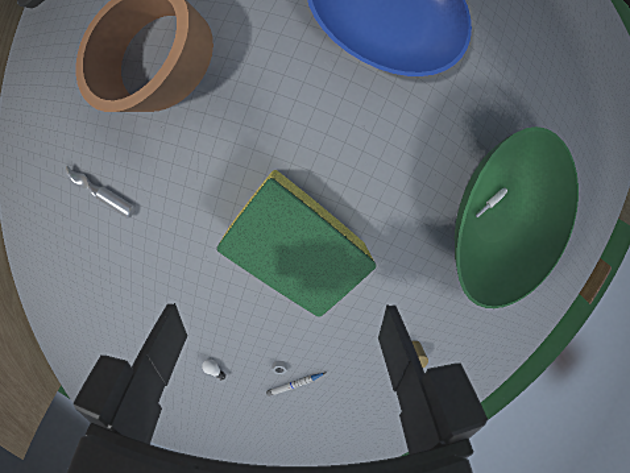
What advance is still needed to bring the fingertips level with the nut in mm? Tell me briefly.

Roughly 104 mm.

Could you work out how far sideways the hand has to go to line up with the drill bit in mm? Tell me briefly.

For the drill bit: 163 mm left.

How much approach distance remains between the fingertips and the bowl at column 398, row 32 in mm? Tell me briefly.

Around 106 mm forward.

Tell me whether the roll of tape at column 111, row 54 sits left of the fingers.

Yes

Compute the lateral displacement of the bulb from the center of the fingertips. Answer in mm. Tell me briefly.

Something like 95 mm left.

